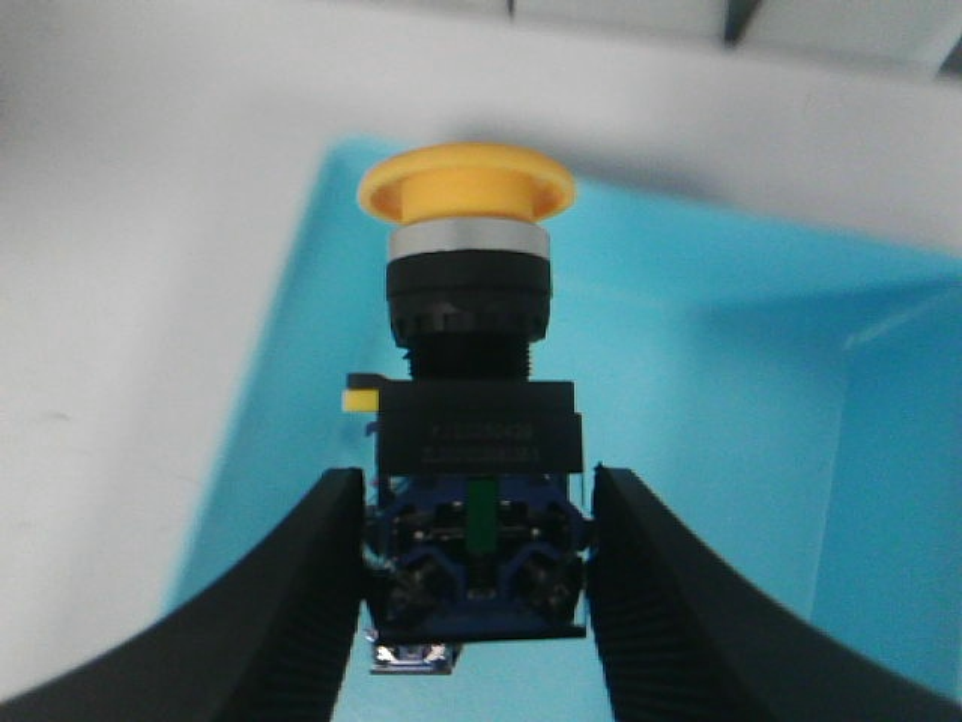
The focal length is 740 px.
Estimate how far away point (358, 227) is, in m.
0.31
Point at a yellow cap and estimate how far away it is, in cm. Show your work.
Pixel: (456, 179)
Edge pixels: (361, 184), (573, 181)
Apparent size = sqrt((573 - 361)^2 + (184 - 181)^2) = 212 px
Actual size ≈ 3.6 cm
Distance = focal length * actual size / apparent size = 740 * 3.6 / 212 = 12.6 cm
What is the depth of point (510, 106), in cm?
39.8
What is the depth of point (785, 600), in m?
0.32
